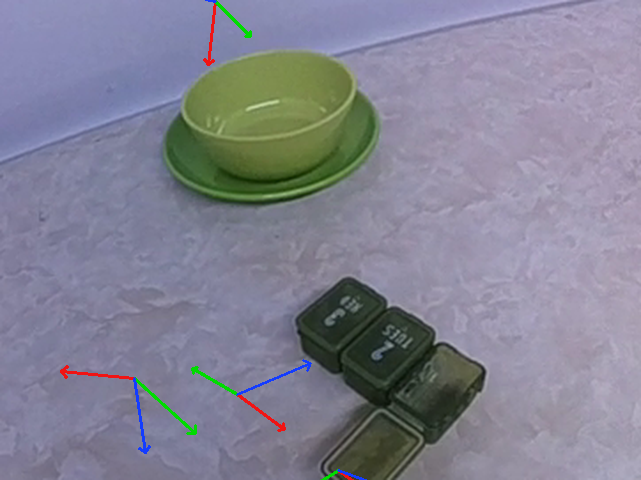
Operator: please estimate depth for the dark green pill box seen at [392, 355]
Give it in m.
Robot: 0.275
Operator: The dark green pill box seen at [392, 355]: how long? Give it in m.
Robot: 0.044
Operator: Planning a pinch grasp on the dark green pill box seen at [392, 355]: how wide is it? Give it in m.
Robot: 0.029
